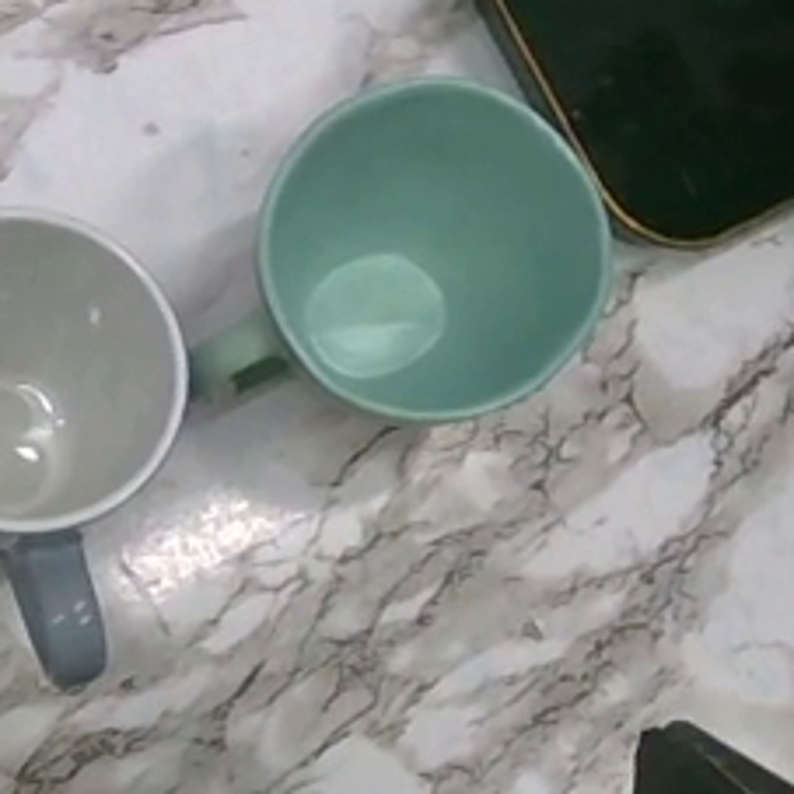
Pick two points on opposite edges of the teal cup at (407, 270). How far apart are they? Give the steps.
Physical size ~ 8.5 cm
Edges: (389, 416), (431, 83)
Size in pixels = sqrt((431 - 389)**2 + (416 - 83)**2) = 336 px
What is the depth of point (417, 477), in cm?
39.6
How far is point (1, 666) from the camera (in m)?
0.359
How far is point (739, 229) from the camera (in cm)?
42.1
